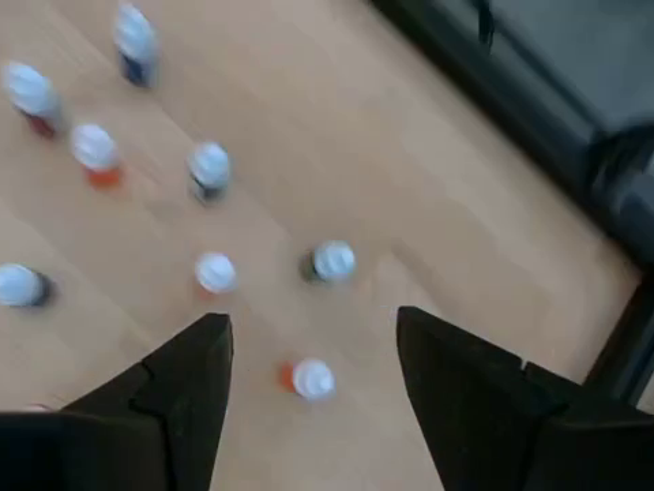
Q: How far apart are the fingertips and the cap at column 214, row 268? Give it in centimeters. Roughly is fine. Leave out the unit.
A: 9
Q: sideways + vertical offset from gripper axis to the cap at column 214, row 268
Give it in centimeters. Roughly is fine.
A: left 4, down 2
